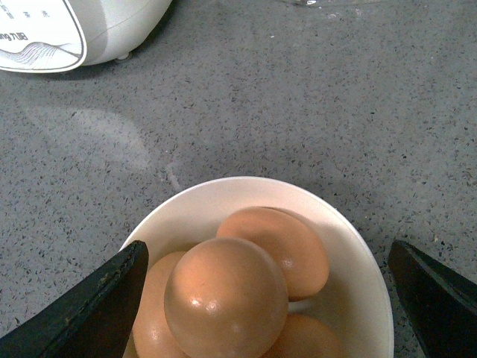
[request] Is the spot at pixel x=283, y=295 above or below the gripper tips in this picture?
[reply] below
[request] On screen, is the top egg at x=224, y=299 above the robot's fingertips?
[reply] nope
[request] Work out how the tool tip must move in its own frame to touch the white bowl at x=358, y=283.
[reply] right by 4.1 centimetres / down by 2.6 centimetres / forward by 0.8 centimetres
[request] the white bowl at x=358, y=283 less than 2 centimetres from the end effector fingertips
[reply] nope
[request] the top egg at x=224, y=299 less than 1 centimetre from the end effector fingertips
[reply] nope
